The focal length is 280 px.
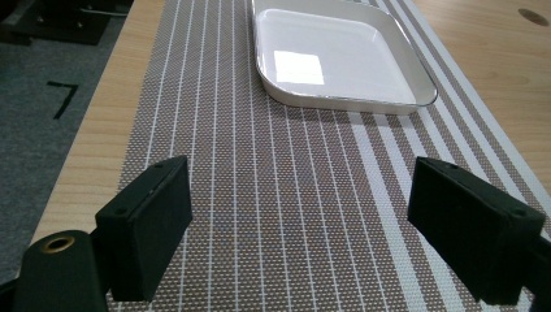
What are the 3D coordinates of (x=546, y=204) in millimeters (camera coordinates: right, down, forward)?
(202, 37, 207)

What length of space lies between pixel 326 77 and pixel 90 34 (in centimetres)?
130.3

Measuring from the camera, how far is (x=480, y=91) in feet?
0.91

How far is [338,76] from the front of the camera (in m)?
0.25

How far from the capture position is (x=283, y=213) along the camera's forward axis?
0.16 metres

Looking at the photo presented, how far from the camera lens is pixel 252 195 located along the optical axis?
167 mm

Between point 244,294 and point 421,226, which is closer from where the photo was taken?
point 421,226

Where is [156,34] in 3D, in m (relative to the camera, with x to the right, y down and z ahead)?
(-0.098, -0.101, 0.233)

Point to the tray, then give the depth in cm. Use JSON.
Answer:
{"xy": [334, 55], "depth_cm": 26.3}

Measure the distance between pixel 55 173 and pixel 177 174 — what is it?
0.96 metres

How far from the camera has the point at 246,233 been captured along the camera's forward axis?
15.4 centimetres

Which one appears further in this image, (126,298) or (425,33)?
(425,33)

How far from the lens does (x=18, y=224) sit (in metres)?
0.72

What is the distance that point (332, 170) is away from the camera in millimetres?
188

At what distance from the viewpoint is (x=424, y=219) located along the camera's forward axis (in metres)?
0.09

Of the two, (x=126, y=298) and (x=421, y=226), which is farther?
(x=421, y=226)

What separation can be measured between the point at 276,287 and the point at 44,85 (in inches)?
47.74

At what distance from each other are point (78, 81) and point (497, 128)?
4.032 feet
